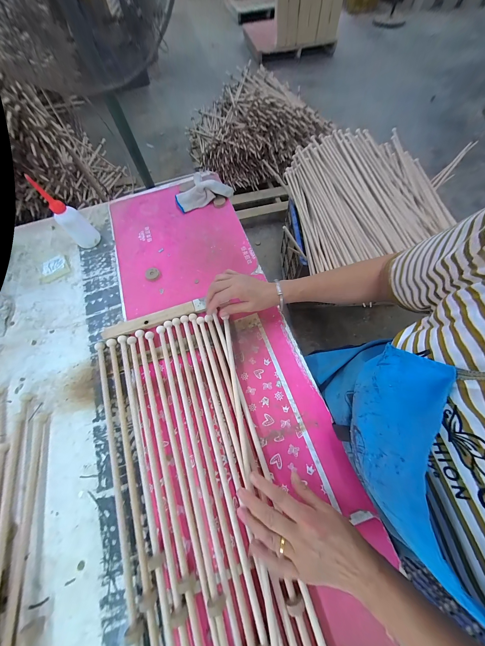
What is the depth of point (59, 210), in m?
0.486
